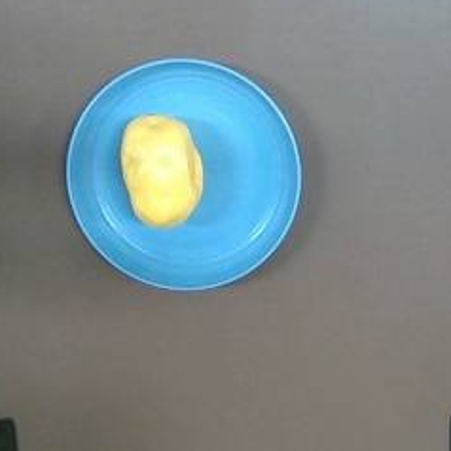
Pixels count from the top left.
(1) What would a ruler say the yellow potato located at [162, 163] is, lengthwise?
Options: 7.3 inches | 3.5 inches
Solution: 3.5 inches
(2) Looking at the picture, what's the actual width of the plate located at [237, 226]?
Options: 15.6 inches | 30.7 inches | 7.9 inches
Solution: 7.9 inches
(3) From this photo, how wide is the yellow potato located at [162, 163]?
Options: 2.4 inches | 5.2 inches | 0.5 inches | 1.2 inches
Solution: 2.4 inches
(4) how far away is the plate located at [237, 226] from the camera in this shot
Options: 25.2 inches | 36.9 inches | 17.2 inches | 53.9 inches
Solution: 25.2 inches
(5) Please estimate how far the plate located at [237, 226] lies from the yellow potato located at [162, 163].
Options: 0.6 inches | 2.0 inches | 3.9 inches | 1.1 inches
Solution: 3.9 inches
